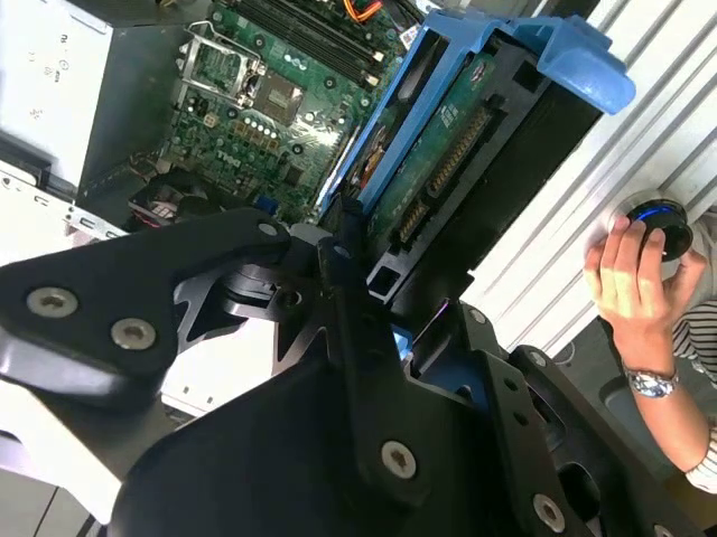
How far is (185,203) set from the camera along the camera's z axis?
0.397 meters

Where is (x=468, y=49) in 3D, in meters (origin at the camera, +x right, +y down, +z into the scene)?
(0.032, -0.062, 0.126)

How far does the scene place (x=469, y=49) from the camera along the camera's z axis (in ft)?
0.411

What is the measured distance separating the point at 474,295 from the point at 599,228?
16.1 centimetres

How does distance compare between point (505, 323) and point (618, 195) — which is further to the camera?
point (505, 323)

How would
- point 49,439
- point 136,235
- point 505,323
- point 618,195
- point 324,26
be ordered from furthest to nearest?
point 505,323
point 618,195
point 324,26
point 136,235
point 49,439

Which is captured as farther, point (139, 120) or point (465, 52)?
point (139, 120)

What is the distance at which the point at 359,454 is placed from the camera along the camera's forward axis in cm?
6.1

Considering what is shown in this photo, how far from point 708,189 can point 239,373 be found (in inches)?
24.76

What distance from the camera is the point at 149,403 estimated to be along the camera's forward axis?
0.220ft

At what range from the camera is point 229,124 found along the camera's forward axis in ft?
1.499

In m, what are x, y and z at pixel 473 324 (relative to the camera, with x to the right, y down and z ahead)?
(0.032, 0.016, 0.120)

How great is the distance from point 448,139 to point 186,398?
0.692 meters

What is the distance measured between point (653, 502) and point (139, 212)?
370 millimetres

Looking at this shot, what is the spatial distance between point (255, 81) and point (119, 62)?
142 mm

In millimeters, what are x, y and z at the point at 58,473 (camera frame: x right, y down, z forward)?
(-44, 31, 65)

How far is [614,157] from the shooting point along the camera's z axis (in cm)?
45.8

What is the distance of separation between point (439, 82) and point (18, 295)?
0.396ft

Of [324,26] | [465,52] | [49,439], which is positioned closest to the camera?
[49,439]

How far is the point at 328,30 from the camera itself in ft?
1.304

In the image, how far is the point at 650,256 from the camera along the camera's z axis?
43.1 centimetres

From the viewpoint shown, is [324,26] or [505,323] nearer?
[324,26]

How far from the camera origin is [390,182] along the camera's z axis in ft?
0.498
